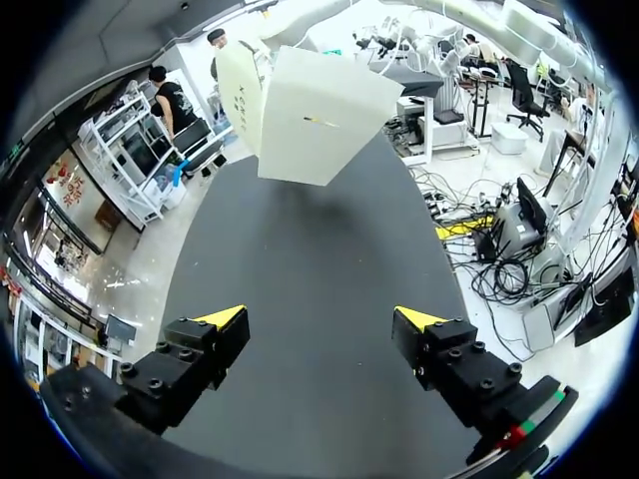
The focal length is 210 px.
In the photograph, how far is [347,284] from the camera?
0.356m

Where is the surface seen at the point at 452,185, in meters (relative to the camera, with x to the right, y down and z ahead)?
(1.022, -0.383, 1.382)

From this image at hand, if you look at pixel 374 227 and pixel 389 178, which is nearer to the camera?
pixel 374 227

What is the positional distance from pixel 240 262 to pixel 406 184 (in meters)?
0.429

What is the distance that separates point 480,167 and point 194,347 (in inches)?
82.45

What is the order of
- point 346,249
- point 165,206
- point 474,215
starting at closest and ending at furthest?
point 346,249 → point 474,215 → point 165,206

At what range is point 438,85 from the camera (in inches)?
38.63

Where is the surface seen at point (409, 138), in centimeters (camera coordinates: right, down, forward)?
(82.6, -89.8, 170.2)

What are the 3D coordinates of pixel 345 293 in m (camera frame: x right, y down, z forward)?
(0.042, 0.101, 0.347)

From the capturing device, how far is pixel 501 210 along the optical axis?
817 mm

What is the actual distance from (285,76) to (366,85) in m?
0.081

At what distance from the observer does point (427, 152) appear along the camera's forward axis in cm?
149.6

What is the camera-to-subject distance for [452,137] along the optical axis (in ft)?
4.804

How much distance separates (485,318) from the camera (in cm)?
71.7

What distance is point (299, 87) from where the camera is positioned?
0.170m

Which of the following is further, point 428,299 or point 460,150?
point 460,150

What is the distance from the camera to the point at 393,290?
0.325m

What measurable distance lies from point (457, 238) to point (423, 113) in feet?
4.775

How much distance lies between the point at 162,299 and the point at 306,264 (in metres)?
1.908

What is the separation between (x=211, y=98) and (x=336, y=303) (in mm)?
4921

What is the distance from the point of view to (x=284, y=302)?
366 millimetres

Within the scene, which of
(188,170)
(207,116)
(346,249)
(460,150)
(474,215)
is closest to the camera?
(346,249)

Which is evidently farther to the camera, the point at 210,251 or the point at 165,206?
the point at 165,206
